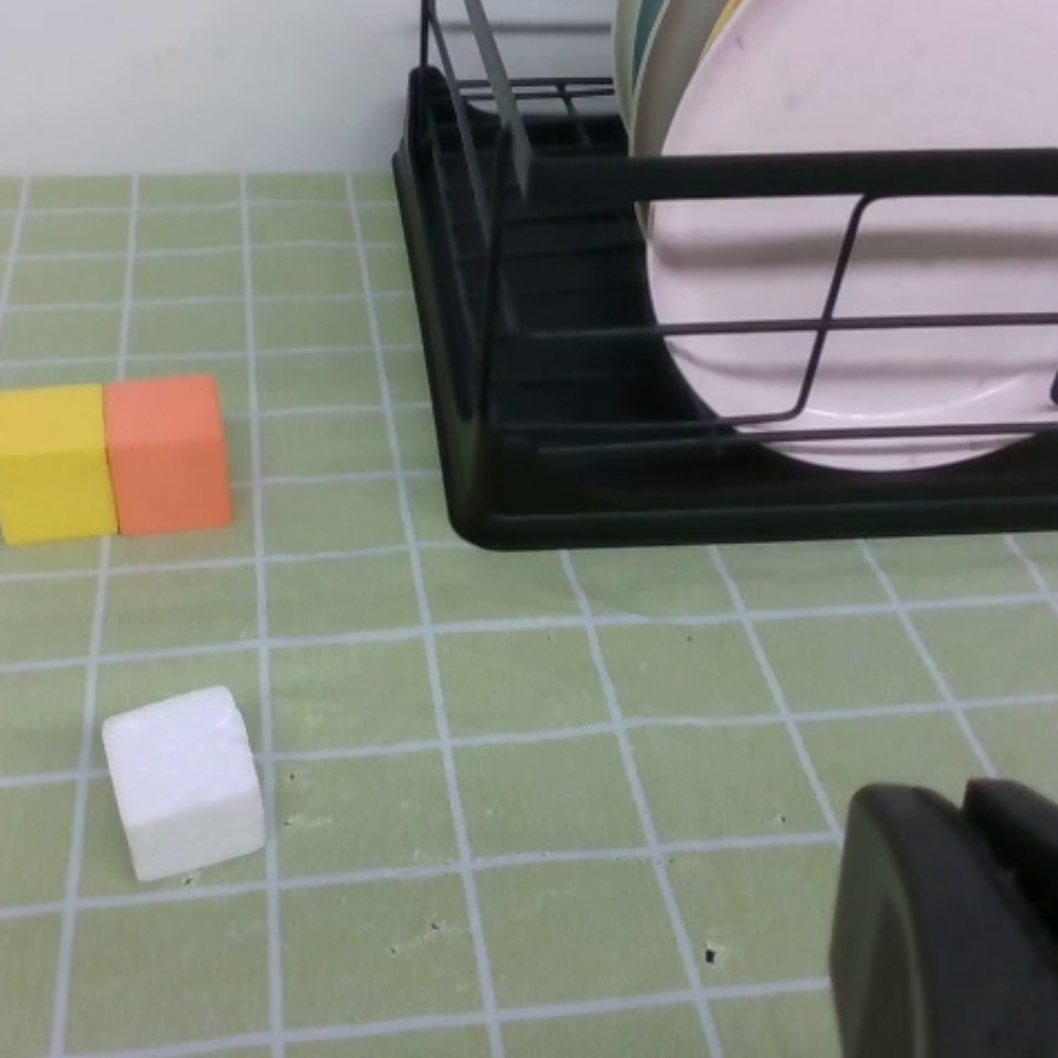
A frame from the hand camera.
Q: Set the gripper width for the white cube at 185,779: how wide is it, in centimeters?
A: I'd put it at 3.4 cm.
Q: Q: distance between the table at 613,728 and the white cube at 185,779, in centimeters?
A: Around 12.6 cm.
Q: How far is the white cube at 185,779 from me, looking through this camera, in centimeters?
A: Estimated at 33.4 cm.
